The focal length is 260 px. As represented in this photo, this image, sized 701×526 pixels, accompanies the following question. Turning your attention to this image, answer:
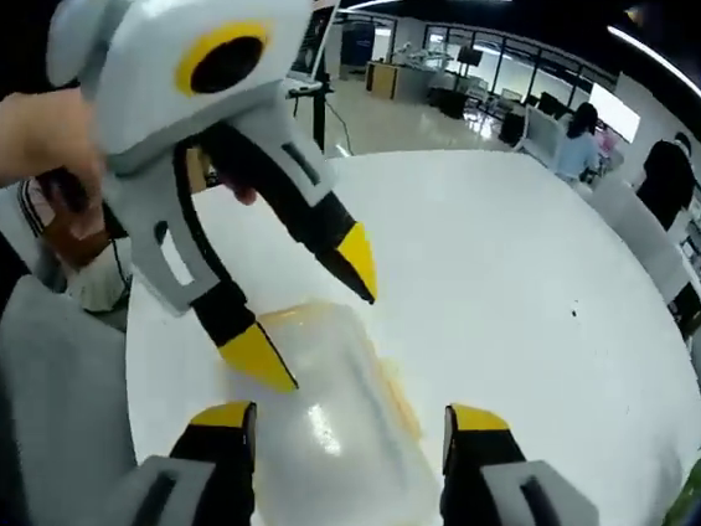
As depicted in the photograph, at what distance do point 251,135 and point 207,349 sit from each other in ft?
0.732

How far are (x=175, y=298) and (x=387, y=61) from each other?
581.6cm

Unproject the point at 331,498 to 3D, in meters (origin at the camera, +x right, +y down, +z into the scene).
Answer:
(-0.014, 0.192, 0.149)

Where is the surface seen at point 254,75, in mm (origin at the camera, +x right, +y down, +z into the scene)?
(-33, -67, 70)

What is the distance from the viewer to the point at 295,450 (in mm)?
176

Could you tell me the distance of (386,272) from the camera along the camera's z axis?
0.319 metres

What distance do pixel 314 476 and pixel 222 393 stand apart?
11.5cm

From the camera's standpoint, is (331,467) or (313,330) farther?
(313,330)

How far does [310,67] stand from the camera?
43.3 cm

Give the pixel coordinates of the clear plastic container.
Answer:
[320,391]

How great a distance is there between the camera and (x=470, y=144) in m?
2.841

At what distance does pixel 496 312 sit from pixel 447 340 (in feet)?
0.291

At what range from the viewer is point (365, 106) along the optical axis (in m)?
3.588

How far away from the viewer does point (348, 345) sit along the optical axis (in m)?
0.251

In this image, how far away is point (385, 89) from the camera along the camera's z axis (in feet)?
12.972

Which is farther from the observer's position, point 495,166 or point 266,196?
point 495,166

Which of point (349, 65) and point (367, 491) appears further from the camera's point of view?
point (349, 65)

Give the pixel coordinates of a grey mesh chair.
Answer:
[34,397]

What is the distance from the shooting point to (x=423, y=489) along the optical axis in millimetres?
155
